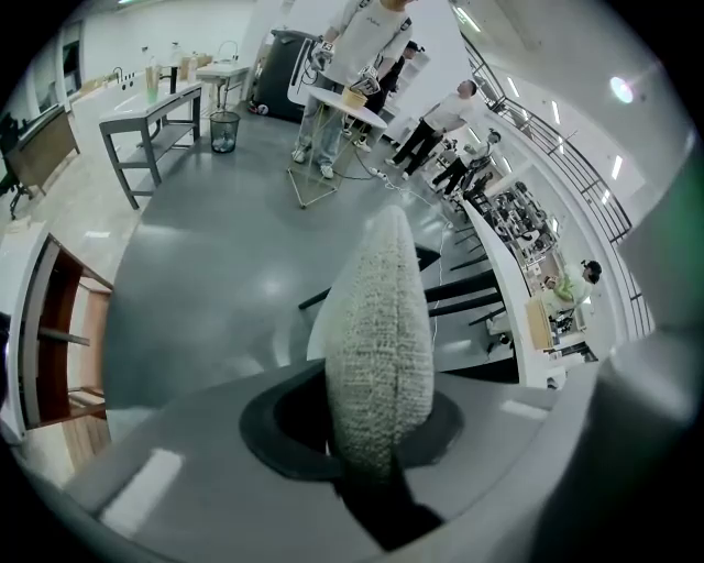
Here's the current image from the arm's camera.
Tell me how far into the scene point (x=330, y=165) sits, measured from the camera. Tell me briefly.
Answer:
The depth of point (x=330, y=165) is 131.4 centimeters.
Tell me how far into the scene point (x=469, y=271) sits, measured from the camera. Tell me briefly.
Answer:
The depth of point (x=469, y=271) is 212.8 centimeters.
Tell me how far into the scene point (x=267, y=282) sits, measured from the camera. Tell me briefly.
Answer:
The depth of point (x=267, y=282) is 78.2 centimeters.
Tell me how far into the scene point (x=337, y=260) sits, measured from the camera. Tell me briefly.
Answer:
The depth of point (x=337, y=260) is 104.5 centimeters.
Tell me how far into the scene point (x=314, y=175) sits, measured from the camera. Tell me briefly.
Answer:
The depth of point (x=314, y=175) is 128.6 centimeters.
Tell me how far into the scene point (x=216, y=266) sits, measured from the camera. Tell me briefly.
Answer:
The depth of point (x=216, y=266) is 67.7 centimeters.
